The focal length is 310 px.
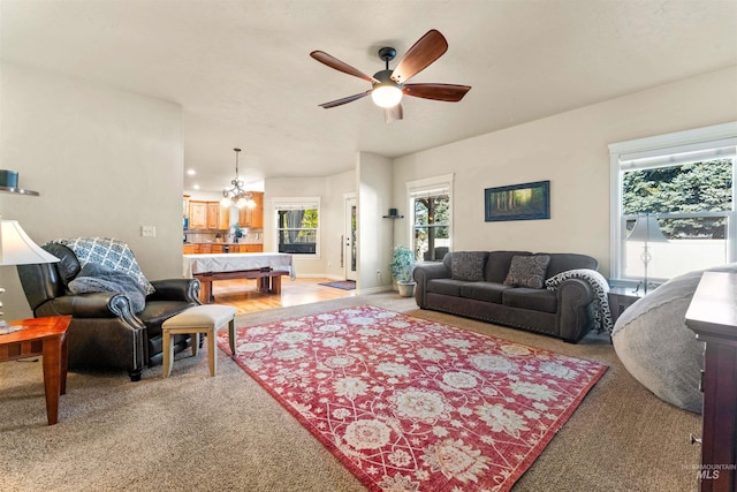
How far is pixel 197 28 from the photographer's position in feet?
7.93

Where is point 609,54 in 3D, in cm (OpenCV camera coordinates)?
(211, -167, 275)

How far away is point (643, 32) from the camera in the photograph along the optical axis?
96.8 inches

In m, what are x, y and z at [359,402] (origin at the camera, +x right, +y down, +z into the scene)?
(-0.06, 1.00, 2.02)

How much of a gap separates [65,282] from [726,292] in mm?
3953

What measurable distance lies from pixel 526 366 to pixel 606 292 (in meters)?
1.39

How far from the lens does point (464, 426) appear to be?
177 centimetres

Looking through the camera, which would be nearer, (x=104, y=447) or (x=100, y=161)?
(x=104, y=447)

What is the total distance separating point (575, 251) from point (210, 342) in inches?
166

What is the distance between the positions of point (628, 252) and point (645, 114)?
60.0 inches

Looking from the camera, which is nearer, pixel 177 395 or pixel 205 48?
pixel 177 395

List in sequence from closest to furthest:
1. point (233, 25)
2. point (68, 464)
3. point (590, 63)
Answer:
point (68, 464)
point (233, 25)
point (590, 63)

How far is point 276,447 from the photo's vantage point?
1.60m

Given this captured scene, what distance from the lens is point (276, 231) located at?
862 cm

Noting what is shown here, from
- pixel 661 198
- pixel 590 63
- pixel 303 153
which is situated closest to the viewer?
pixel 590 63

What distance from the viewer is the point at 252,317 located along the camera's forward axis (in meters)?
4.18

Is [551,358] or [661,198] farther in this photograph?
[661,198]

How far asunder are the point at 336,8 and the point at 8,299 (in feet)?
12.7

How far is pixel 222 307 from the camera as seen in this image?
8.92 feet

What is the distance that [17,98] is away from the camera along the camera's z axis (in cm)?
294

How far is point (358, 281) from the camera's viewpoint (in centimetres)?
596

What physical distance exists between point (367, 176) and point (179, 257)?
3.55m

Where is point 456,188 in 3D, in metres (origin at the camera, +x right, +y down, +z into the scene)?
(1.50, -0.98, 5.36)
